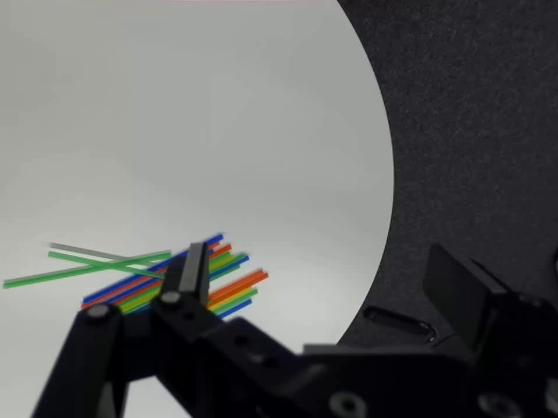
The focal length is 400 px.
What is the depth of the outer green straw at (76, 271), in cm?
58.5
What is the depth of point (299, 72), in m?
0.54
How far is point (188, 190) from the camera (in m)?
0.59
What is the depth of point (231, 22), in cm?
49.0
